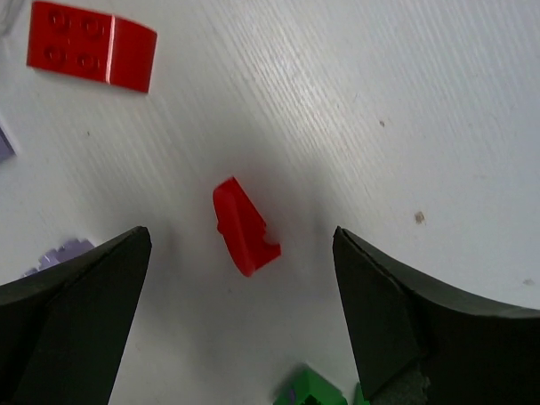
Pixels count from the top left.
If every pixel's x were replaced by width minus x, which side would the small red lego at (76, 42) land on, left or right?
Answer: right
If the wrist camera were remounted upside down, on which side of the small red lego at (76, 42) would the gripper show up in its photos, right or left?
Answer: left
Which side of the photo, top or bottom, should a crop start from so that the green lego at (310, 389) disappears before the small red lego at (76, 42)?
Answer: bottom
